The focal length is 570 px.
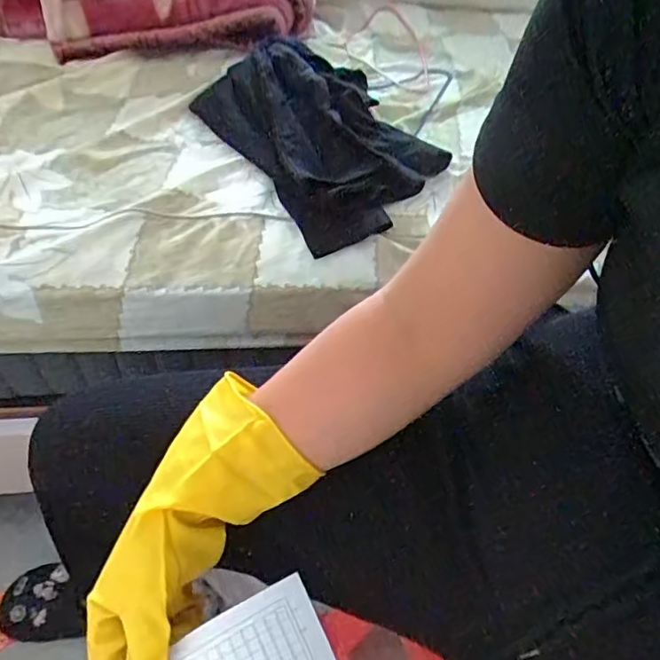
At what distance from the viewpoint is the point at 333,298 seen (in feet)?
2.259

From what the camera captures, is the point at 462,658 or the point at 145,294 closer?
the point at 462,658

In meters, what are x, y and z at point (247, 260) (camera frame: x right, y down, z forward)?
(-0.098, -0.083, 0.680)

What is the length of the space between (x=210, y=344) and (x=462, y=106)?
0.569 meters

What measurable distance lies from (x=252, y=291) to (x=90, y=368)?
0.782 feet

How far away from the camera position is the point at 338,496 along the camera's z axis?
43.3 centimetres

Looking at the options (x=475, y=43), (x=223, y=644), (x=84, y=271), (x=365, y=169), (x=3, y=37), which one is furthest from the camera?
(x=475, y=43)

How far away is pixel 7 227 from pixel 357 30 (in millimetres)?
766

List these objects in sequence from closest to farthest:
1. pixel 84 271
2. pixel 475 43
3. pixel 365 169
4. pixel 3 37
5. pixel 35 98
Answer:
1. pixel 84 271
2. pixel 365 169
3. pixel 35 98
4. pixel 3 37
5. pixel 475 43

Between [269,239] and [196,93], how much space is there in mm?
339

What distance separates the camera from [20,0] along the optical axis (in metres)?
0.938

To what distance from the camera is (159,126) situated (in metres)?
0.813

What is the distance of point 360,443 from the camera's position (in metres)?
0.403

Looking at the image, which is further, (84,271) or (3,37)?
(3,37)

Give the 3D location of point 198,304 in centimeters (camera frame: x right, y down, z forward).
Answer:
(-15.5, -3.0, 67.3)

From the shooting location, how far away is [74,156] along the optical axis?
2.479 feet

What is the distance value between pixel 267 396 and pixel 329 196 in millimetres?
377

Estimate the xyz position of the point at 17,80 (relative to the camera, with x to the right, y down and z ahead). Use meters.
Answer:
(-0.470, -0.376, 0.857)

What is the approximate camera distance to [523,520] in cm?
39.0

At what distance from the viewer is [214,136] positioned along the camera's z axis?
2.700 feet

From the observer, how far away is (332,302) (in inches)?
27.27

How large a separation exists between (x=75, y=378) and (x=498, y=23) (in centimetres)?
103.0

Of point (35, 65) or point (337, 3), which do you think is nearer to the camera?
point (35, 65)
